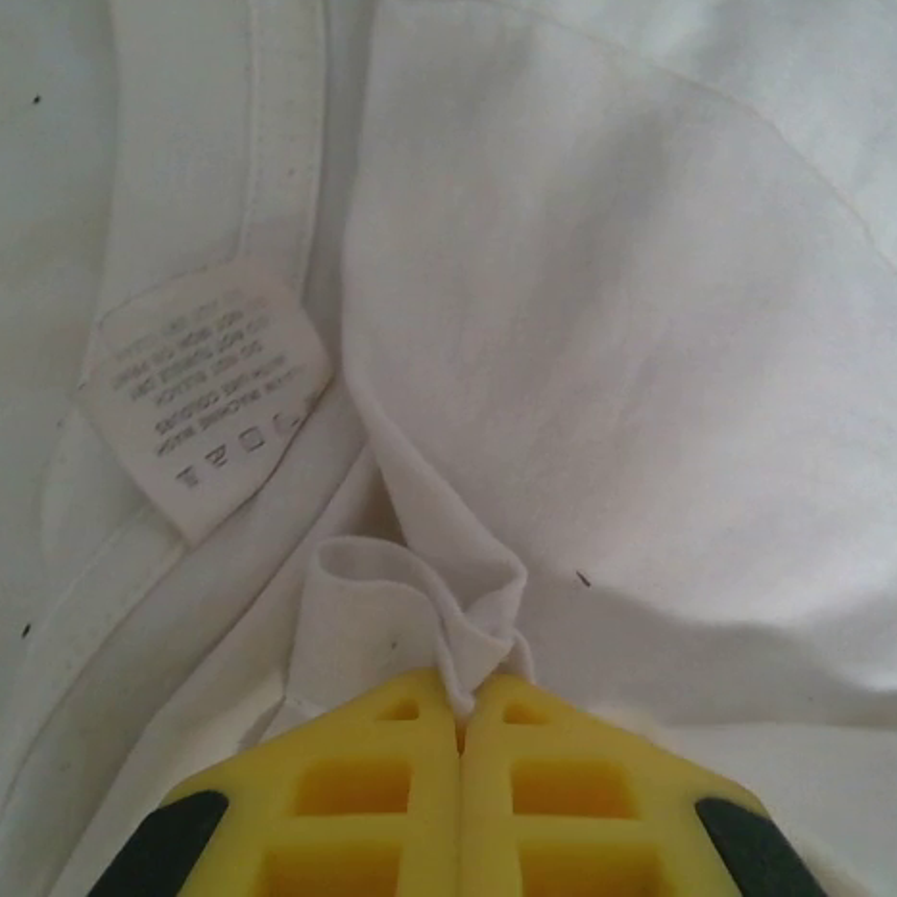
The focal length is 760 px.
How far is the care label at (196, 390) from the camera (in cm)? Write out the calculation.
True size ≈ 3.5 cm
Opposite edges: (117, 456), (300, 304)
Size in pixels = √((300 - 117)² + (456 - 304)²) = 238 px
Depth = focal length × true size / size in pixels = 760 × 3.5 / 238 = 11.2 cm
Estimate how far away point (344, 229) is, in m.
0.12
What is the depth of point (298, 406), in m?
0.12
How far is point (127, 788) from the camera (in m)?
0.11
